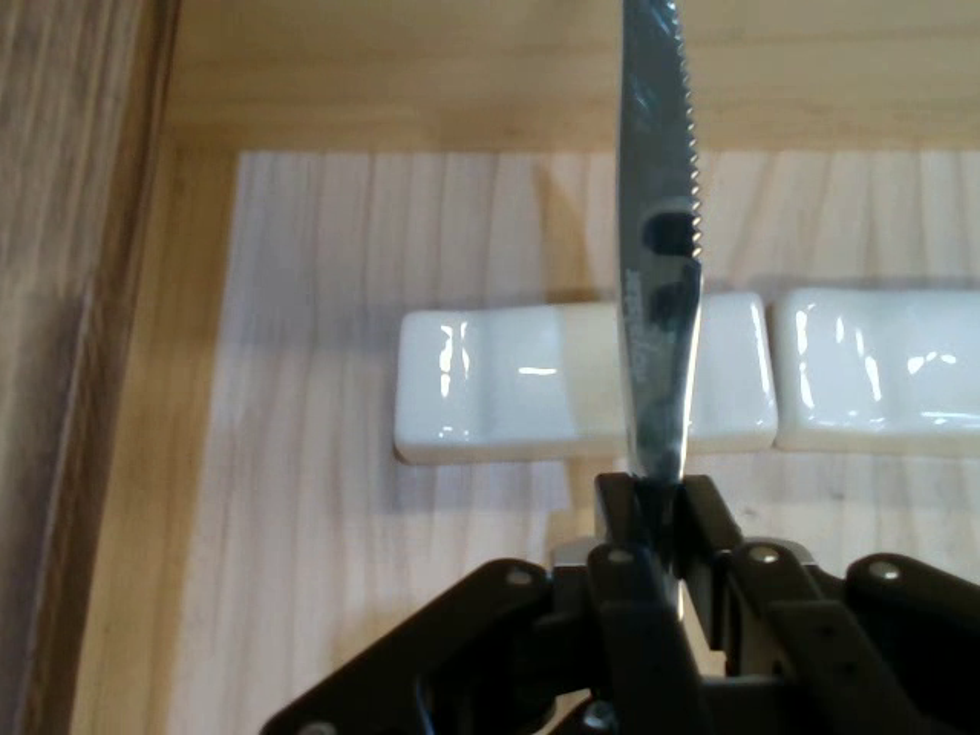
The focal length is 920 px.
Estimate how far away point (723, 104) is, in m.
0.263
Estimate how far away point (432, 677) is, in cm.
11.2
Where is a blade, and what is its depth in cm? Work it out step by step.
Location: (659, 187)
Opposite edges: (621, 242), (697, 241)
Apparent size = sqrt((697 - 621)^2 + (242 - 241)^2) = 76 px
Real size ≈ 1.3 cm
Distance = focal length * real size / apparent size = 920 * 1.3 / 76 = 15.7 cm
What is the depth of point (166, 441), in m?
0.288
